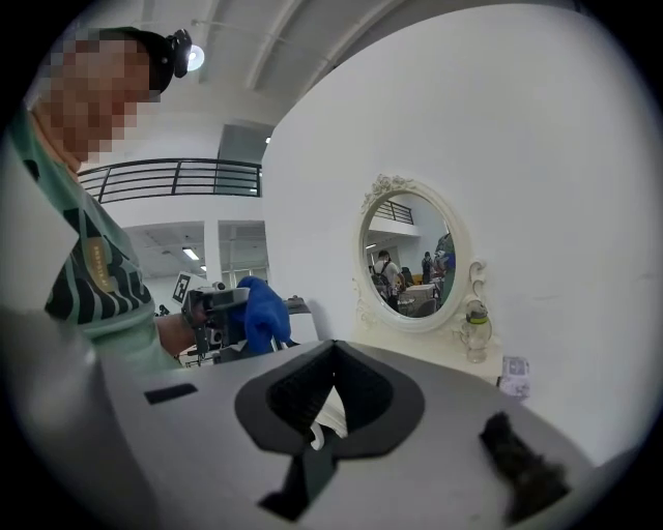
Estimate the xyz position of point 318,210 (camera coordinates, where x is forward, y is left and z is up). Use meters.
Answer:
(1.123, 0.114, 0.400)

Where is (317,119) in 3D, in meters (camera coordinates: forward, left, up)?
(1.062, 0.142, 1.253)

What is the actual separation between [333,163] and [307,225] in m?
0.533

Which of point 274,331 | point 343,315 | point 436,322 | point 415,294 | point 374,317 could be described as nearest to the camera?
point 274,331

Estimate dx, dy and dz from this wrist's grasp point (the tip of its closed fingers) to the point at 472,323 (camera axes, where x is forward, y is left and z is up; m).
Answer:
(0.296, -0.472, -0.145)

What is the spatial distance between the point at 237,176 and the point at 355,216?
9.874 ft

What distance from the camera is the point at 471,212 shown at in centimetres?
40.1

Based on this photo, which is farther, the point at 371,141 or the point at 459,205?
the point at 371,141

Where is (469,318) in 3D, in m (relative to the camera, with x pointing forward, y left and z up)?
(0.419, -0.463, -0.184)

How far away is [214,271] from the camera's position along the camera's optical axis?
1.885 metres

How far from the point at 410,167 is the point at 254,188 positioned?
2.919 metres

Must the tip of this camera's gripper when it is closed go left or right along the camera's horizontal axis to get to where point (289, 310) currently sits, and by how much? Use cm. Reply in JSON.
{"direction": "left", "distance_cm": 28.4}

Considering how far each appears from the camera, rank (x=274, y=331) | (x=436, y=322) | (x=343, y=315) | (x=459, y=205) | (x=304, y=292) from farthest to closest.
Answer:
(x=304, y=292)
(x=343, y=315)
(x=436, y=322)
(x=459, y=205)
(x=274, y=331)

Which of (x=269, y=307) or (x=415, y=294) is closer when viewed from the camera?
(x=269, y=307)

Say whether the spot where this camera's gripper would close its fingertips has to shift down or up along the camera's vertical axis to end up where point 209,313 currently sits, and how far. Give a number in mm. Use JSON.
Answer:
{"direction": "down", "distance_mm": 29}

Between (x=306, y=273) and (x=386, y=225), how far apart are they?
0.854 m

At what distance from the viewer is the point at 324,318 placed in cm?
119.1

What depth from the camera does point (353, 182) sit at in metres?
0.817

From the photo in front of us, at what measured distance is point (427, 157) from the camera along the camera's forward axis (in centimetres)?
49.0

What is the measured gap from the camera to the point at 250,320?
19.3cm

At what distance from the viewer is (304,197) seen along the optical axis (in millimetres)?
1296

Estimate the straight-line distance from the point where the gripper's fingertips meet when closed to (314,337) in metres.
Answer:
1.080

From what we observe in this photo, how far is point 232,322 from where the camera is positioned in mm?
228

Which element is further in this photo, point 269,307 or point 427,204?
point 427,204

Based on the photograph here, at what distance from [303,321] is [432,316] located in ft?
2.581

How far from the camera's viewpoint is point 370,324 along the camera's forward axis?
2.632ft

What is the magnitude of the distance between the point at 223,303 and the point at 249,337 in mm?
77
